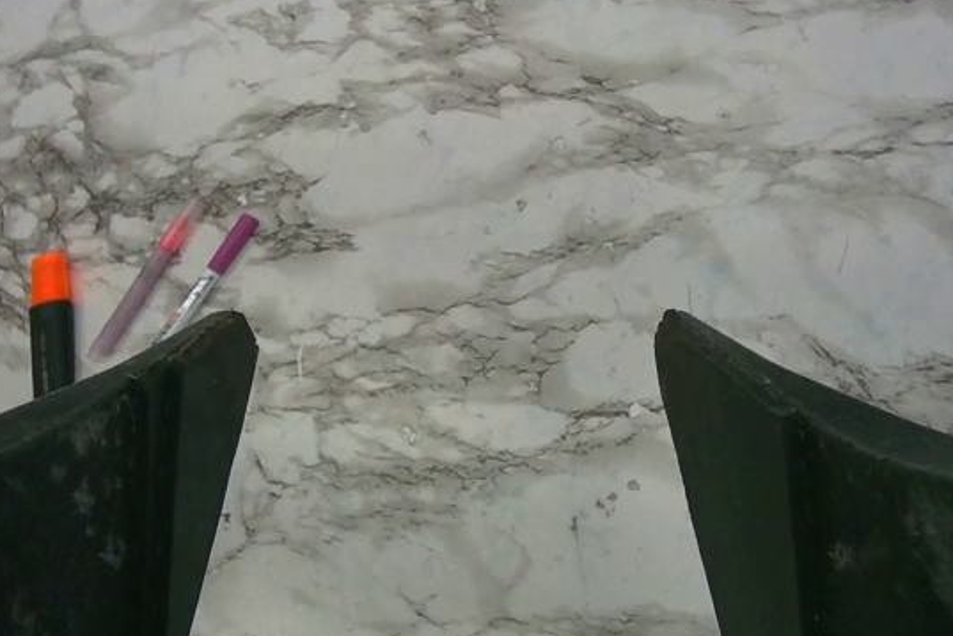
The magenta-purple cap: still ahead of the fingertips after they advance 90 millimeters in the direction they face?
(A) No (B) Yes
Answer: B
fingertips to the pink pen at 171,244 under 200 millimeters?
(A) Yes (B) No
Answer: B
how far is the magenta-purple cap off the gripper centerline, left or right?
(A) 142 millimeters to the right (B) 142 millimeters to the left
Answer: B
